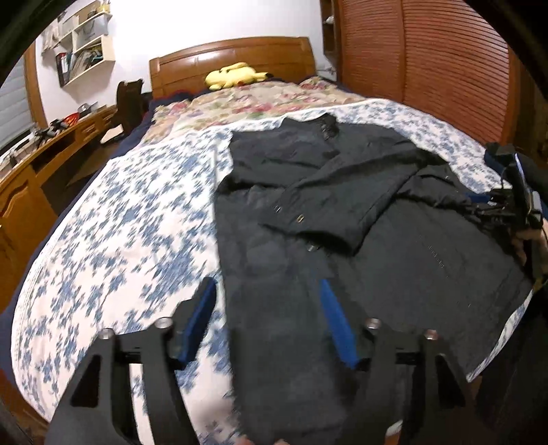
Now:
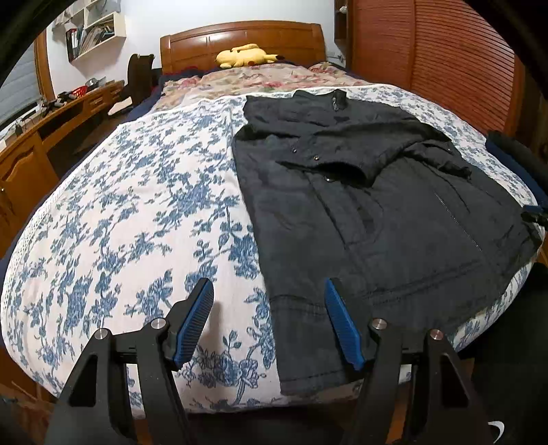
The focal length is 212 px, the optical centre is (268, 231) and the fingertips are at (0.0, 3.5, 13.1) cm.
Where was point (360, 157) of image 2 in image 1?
[346, 218]
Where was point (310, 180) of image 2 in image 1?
[291, 251]
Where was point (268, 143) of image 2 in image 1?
[250, 198]
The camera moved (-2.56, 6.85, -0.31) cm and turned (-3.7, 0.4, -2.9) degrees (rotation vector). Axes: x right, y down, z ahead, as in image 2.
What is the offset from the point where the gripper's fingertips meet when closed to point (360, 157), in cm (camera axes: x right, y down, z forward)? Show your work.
In image 1: (346, 218)
Lens distortion: too large to triangulate
Depth: about 24.6 cm
Right of the camera: about 12.0 cm
Down from the camera: about -9.7 cm
Offset = (right, down, depth) - fingertips = (12.0, -9.7, 24.6) - (0.0, 3.5, 13.1) = (12.0, -13.2, 11.5) cm
If I closed now, would that point be between the fingertips? no
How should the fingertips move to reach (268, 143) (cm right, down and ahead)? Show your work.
In image 1: (250, 198)
Lens distortion: too large to triangulate
Depth: about 32.1 cm
Right of the camera: about -0.1 cm
Down from the camera: about -14.3 cm
Offset = (right, down, depth) - fingertips = (-0.1, -14.3, 32.1) - (0.0, 3.5, 13.1) = (-0.1, -17.8, 19.0) cm
If I closed now, would that point be between the fingertips? no
